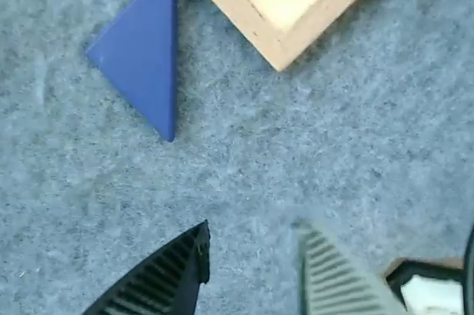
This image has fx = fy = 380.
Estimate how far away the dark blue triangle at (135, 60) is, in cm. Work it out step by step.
Physical size ≈ 3.3 cm
Opposite edges: (90, 60), (175, 60)
Size in pixels = 175 - 90 = 85 px
Depth = focal length × physical size / size in pixels = 380 × 3.3 / 85 = 14.8 cm
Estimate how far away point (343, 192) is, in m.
0.164
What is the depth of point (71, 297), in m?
0.198
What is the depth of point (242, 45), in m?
0.147
